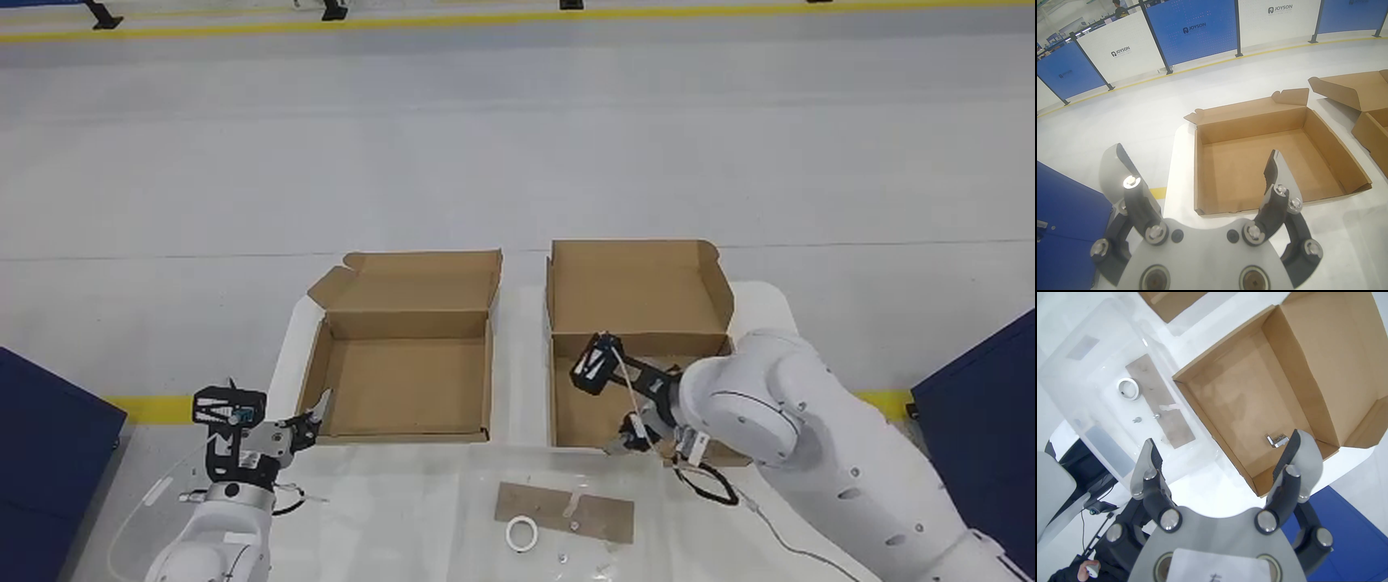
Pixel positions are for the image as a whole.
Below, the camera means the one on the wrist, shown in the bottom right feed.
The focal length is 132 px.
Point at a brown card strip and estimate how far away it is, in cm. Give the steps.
Pixel: (1174, 426)
Edges: (1136, 360), (1185, 444)
Size in the image = √((1185 − 1136)² + (444 − 360)²) = 97 px
Real size ≈ 21.8 cm
Depth = focal length × real size / size in the image = 132 × 21.8 / 97 = 29.7 cm
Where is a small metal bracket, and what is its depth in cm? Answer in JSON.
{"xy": [1276, 440], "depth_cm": 32.1}
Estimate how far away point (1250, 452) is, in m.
0.340
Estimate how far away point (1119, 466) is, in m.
0.257
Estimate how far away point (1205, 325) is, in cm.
26.2
